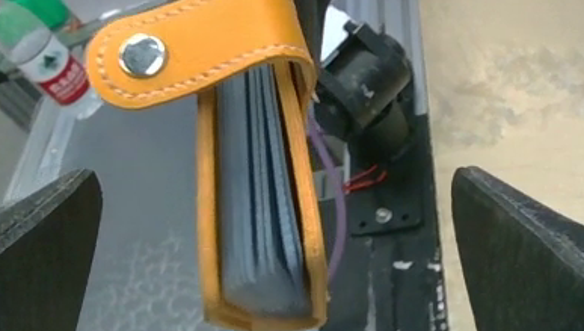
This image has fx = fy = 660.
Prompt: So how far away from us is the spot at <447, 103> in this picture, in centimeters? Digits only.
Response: 66.7

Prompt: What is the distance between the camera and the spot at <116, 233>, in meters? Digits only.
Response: 0.766

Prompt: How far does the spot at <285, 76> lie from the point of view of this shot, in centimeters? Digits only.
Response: 14.4

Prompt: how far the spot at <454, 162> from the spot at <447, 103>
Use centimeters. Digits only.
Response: 7.5

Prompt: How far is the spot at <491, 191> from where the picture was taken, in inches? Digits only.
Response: 5.0

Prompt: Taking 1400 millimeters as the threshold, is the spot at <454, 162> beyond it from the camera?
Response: No.

